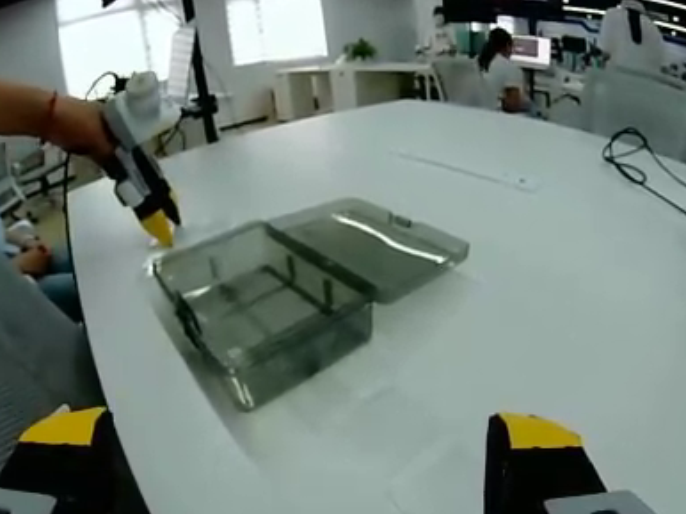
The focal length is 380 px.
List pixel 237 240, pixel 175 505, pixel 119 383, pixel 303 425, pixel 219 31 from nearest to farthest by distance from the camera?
pixel 175 505 → pixel 303 425 → pixel 119 383 → pixel 237 240 → pixel 219 31

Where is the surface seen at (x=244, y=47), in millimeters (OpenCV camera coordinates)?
(-1346, -3011, 4647)

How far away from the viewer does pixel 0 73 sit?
9.083ft

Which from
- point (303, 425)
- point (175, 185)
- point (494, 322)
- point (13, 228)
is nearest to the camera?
point (303, 425)

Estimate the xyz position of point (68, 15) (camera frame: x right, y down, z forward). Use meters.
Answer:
(-3.382, -3.104, 3.057)

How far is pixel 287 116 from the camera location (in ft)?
16.188

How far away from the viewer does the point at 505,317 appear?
0.288 meters

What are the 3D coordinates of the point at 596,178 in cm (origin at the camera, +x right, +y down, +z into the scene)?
(46.3, -13.6, 55.9)

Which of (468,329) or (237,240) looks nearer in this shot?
(468,329)

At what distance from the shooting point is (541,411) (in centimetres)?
20.5

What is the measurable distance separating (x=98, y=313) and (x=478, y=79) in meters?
2.167

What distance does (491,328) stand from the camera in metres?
0.279

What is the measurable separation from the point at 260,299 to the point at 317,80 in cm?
502.7

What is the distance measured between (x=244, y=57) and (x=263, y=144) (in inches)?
189.01

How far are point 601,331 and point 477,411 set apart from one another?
143 millimetres

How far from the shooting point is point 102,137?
1.094 ft

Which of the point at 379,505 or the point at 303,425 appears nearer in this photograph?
the point at 379,505

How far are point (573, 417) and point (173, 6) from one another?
5.460 metres

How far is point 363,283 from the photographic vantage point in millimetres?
268

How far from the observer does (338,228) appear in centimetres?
38.5

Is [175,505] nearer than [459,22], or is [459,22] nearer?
[175,505]

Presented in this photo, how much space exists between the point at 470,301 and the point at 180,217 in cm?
40.4

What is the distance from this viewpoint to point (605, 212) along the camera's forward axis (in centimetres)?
44.1
